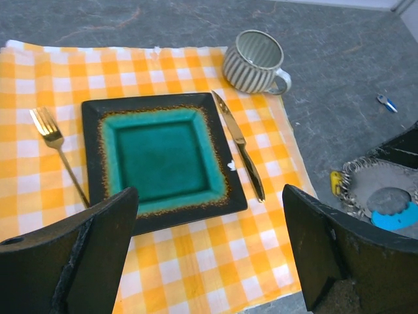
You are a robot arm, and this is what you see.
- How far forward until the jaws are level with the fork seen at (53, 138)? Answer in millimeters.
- Roughly 172mm ahead of the tips.
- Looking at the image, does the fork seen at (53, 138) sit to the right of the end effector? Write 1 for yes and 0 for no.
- 0
